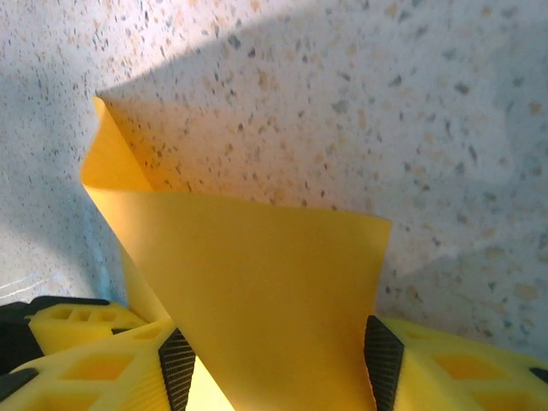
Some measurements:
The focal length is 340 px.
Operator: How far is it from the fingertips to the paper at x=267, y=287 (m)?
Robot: 0.020 m
